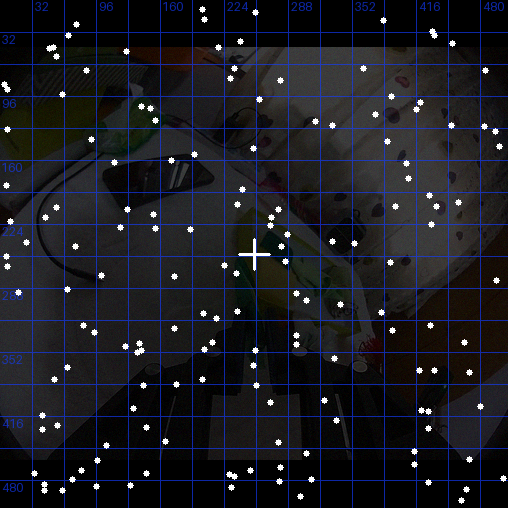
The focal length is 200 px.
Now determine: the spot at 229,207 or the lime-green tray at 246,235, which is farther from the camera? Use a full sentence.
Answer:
In this photo, of the spot at 229,207 and the lime-green tray at 246,235, the more distant one is the spot at 229,207.
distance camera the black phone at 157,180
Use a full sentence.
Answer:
The range from the camera to the black phone at 157,180 is 21.1 cm.
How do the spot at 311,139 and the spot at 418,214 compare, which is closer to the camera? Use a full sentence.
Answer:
Weighing the spot at 311,139 against the spot at 418,214 for camera distance, the nearer is the spot at 311,139.
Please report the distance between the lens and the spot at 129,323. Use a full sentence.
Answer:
Measured from the camera, the spot at 129,323 is 12.9 cm away.
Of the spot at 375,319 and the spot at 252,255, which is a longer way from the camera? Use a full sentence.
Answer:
Comparing the spot at 375,319 with the spot at 252,255, the object at greater depth is the spot at 375,319.
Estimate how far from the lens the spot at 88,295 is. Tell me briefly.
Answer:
The depth of the spot at 88,295 is 11.4 cm.
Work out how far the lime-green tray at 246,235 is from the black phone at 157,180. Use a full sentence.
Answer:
Going straight from the lime-green tray at 246,235 to the black phone at 157,180 covers 13.8 cm.
